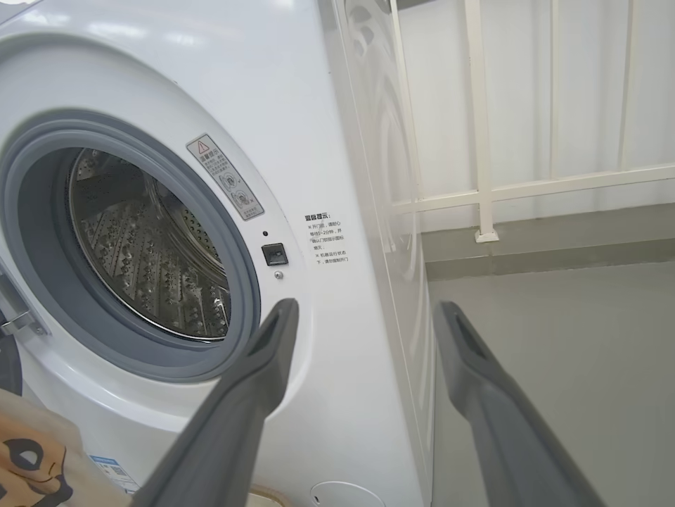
i need the depth for the point at (241, 125)
A: 0.086 m B: 0.050 m C: 0.257 m D: 0.149 m
C
The point at (251, 248) or the point at (444, 185), farther from camera?
A: the point at (251, 248) B: the point at (444, 185)
B
farther from camera: the point at (294, 429) or the point at (351, 46)?
A: the point at (351, 46) B: the point at (294, 429)
B
Roughly how far is the point at (444, 185) from the point at (88, 213) in the actual scene?
A: 0.504 m B: 0.298 m C: 0.176 m D: 0.855 m
D
Compute the depth of the point at (52, 315) in camera coordinates.
A: 1.771 m B: 1.124 m C: 0.452 m D: 0.713 m
C
